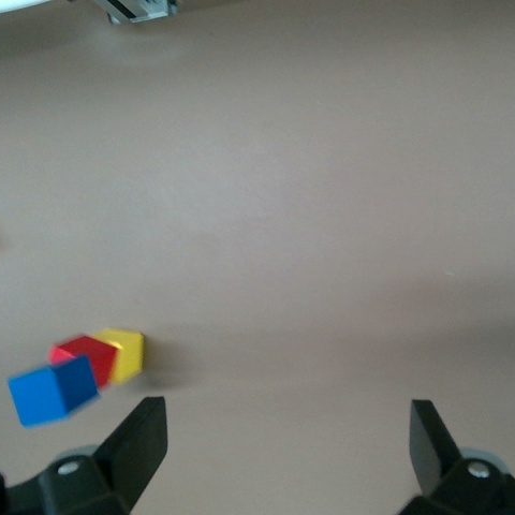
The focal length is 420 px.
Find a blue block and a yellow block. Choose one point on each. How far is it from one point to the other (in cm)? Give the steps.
Blue block: pixel (49, 392), depth ≈ 39.6 cm
Yellow block: pixel (128, 342), depth ≈ 50.7 cm
Difference in the image plane ≈ 3.5 cm
Depth difference = 50.7 - 39.6 = 11.1 cm
Straight-line distance = √(difference in the image plane² + depth difference²) = √(3.5² + 11.1²) = 11.6 cm
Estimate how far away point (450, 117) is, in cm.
46.6
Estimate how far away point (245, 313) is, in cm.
51.3
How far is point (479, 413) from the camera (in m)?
0.494
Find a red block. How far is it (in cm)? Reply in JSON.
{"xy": [101, 354], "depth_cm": 46.3}
